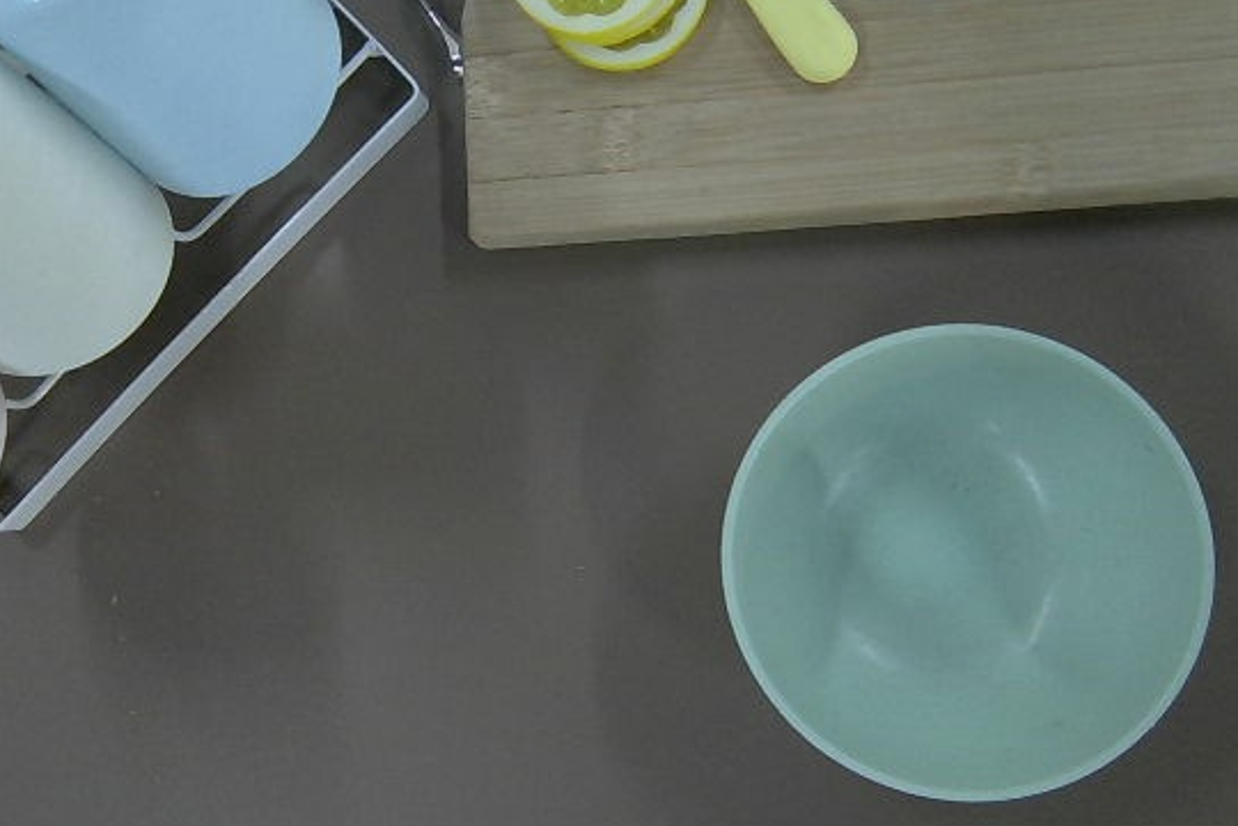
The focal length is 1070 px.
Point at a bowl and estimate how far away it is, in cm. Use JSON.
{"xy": [970, 538], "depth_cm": 35.9}
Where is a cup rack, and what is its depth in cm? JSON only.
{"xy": [65, 414], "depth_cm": 40.5}
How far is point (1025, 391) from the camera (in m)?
0.328
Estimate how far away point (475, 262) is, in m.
0.389
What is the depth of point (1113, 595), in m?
0.329
